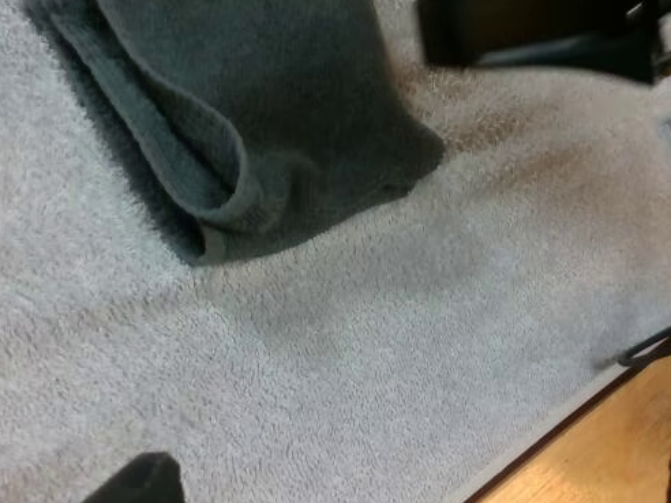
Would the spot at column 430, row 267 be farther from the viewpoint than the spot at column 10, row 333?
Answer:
Yes
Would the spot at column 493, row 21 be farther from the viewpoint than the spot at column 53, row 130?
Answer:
No
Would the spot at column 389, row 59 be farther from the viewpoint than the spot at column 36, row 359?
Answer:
Yes
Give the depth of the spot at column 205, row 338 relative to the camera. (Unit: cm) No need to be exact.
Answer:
33
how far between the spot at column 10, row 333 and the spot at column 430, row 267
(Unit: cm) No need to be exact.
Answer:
20
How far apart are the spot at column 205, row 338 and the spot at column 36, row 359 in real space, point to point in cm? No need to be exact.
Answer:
6
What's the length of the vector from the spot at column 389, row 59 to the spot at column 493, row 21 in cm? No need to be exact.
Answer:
19
